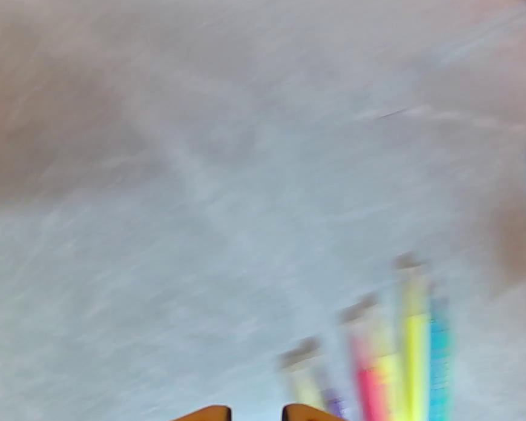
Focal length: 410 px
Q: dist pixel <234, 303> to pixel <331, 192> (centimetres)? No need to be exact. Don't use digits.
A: ten centimetres
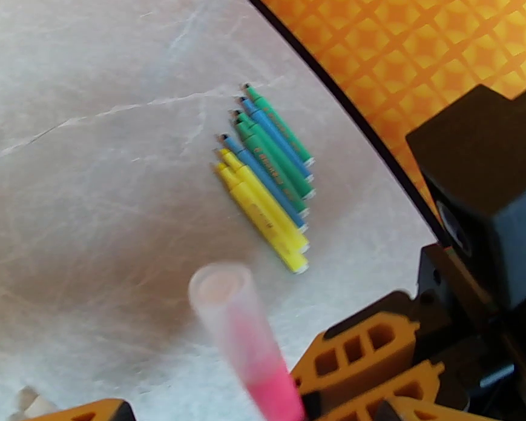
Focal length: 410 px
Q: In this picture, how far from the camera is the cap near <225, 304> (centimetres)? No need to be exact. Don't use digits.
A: nine centimetres
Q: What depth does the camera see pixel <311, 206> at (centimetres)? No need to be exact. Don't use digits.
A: forty-four centimetres
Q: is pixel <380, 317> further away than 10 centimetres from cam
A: yes
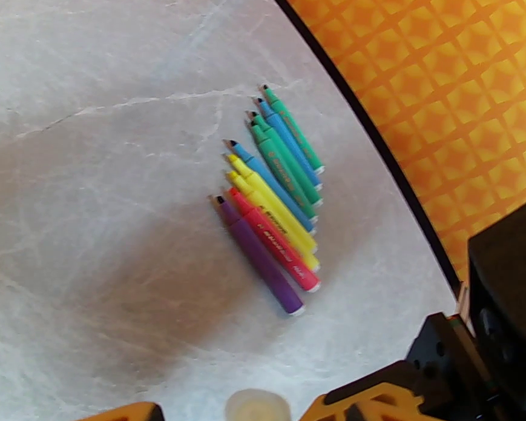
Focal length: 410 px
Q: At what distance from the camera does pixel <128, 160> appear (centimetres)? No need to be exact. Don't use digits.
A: thirty centimetres
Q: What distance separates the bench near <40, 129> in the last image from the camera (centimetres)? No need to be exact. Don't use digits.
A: twenty-five centimetres
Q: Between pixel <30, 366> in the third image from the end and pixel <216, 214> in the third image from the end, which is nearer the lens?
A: pixel <30, 366> in the third image from the end
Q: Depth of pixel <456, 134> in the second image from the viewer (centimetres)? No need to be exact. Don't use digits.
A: nine centimetres
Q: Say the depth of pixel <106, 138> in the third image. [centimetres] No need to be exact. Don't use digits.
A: twenty-nine centimetres
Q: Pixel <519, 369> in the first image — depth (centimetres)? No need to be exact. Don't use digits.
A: thirty-six centimetres
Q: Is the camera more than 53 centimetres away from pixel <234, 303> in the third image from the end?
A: no
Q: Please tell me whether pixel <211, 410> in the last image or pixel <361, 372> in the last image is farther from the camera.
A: pixel <361, 372> in the last image
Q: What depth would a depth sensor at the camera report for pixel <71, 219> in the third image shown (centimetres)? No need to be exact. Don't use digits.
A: twenty-five centimetres
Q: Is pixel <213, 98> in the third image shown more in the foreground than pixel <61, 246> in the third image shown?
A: no
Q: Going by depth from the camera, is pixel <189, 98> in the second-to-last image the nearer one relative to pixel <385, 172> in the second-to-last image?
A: yes
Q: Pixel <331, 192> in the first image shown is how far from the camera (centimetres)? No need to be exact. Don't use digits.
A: twenty-seven centimetres
